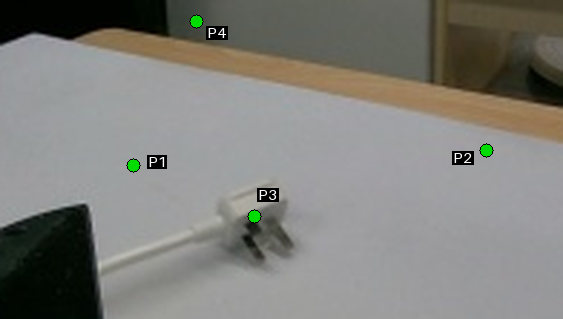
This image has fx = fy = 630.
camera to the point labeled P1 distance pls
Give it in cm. 45cm
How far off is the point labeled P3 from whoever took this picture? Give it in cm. 33cm
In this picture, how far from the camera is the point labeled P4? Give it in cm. 184cm
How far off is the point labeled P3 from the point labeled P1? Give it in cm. 15cm
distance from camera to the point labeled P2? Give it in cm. 42cm
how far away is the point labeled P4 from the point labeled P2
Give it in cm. 152cm
